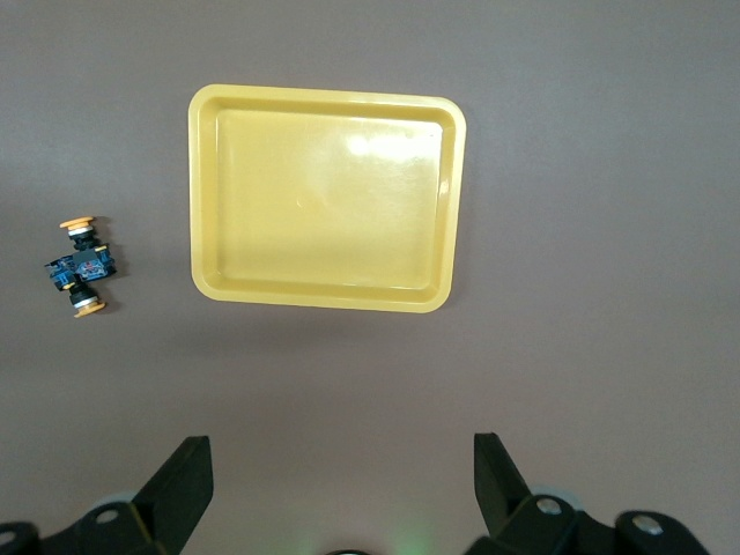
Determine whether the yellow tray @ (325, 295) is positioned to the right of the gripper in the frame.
nope
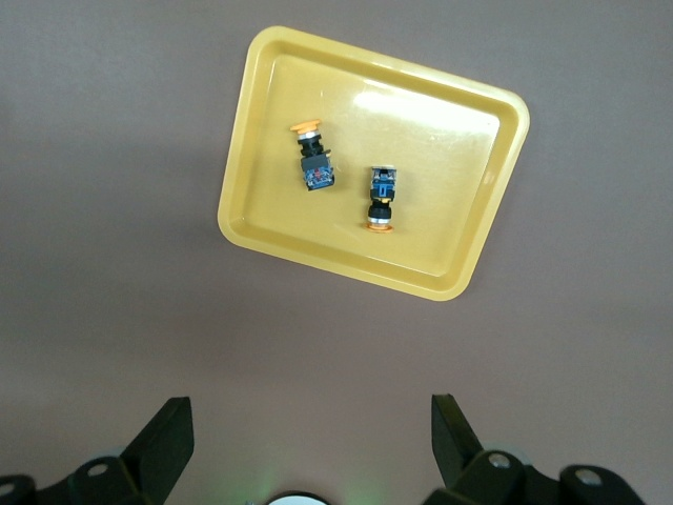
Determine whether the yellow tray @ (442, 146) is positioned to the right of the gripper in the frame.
yep
